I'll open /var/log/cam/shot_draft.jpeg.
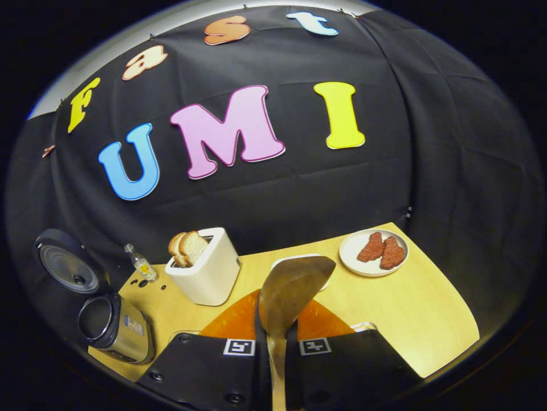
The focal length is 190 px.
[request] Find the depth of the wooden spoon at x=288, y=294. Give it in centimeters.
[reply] 8.9
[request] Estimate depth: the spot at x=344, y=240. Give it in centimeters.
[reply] 53.6
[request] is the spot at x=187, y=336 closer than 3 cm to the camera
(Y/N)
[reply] N.
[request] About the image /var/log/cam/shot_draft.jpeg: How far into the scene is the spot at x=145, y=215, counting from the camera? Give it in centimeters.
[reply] 63.4
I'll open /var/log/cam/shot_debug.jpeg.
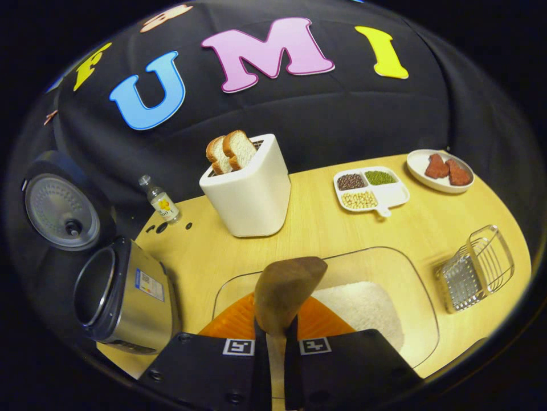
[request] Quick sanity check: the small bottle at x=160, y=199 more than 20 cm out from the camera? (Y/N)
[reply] Y.
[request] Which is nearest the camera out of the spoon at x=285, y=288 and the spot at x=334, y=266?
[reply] spoon at x=285, y=288
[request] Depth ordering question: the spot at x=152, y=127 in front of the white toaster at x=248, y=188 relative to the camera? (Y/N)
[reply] N.
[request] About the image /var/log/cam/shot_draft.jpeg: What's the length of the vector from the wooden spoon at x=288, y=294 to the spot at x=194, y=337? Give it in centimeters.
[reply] 5.7
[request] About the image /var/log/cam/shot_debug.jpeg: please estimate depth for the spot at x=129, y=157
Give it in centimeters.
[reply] 53.0
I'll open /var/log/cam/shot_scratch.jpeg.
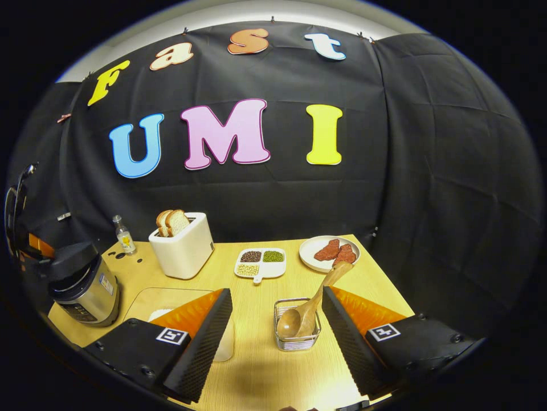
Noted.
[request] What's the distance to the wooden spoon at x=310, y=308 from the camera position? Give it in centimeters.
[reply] 24.6
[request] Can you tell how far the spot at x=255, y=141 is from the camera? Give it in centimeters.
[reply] 70.3
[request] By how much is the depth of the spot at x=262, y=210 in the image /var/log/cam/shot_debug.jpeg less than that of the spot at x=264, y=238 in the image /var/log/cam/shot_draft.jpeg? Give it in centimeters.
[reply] 40.9
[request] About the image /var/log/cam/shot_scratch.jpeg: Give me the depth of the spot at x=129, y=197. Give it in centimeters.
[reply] 66.8
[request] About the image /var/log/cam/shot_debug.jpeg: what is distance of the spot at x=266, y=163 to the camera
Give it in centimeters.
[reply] 30.6
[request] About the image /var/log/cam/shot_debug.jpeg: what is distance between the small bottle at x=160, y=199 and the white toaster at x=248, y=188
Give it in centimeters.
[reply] 33.6
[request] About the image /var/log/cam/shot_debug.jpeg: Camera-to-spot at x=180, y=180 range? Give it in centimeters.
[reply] 62.2
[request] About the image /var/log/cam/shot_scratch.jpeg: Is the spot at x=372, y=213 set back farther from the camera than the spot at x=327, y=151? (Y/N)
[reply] Y.
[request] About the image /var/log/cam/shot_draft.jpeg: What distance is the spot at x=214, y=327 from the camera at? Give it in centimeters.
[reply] 7.5
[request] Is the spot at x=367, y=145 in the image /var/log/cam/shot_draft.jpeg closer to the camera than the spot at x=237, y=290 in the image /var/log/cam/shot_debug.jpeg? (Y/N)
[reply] N.
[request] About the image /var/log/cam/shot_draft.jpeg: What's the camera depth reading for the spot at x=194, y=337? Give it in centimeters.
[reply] 5.9
